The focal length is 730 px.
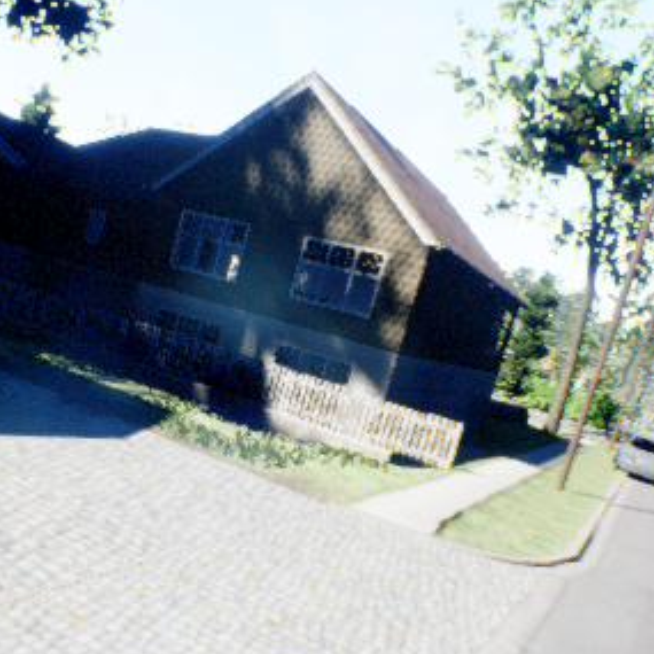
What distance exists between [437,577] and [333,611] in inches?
109

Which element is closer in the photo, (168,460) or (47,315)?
(168,460)

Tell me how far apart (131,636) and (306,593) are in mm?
2541

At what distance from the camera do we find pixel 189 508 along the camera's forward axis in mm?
9874

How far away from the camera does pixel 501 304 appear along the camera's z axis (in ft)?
108

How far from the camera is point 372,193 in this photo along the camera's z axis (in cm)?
2333

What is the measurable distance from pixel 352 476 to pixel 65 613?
9.76 metres

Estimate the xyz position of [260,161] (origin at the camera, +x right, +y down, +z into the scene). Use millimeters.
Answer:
(-2358, -5447, 25042)

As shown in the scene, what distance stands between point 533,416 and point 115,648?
50.6 meters

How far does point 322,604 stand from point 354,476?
7.64 meters

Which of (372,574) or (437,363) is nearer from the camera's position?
(372,574)

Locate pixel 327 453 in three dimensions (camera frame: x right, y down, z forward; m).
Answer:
(-0.06, 2.95, 16.81)

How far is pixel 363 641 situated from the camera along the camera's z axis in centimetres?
711

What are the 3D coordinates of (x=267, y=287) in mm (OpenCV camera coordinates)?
(-2083, -1213, 24454)

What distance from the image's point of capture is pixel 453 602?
917 cm

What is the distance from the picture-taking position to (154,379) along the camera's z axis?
22.8 meters

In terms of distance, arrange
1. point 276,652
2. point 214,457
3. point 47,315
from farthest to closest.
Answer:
point 47,315 > point 214,457 > point 276,652

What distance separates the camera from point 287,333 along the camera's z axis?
2400 centimetres

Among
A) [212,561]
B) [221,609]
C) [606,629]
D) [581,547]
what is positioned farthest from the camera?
[581,547]

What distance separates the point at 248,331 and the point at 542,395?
41.6m

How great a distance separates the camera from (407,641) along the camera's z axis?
24.6 feet

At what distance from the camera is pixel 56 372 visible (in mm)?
16661
